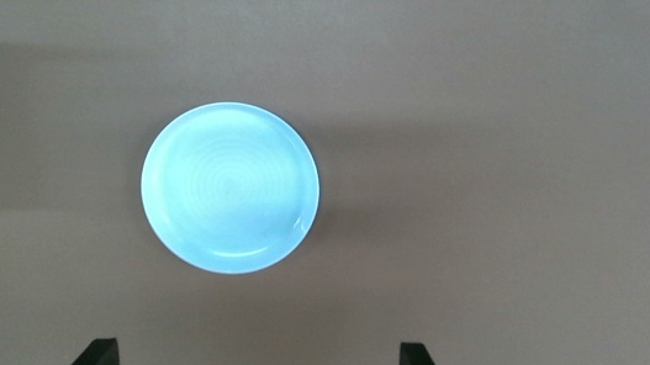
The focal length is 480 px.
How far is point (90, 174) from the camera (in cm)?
51.1
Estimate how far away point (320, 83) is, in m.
0.491
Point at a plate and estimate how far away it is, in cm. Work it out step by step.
Pixel: (231, 181)
Edge pixels: (141, 188), (318, 188)
Apparent size = 318 − 141 = 177 px
Physical size ≈ 18.9 cm
Distance from the camera = focal length × physical size ÷ apparent size = 480 × 18.9 ÷ 177 = 51.3 cm
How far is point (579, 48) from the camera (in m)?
0.485
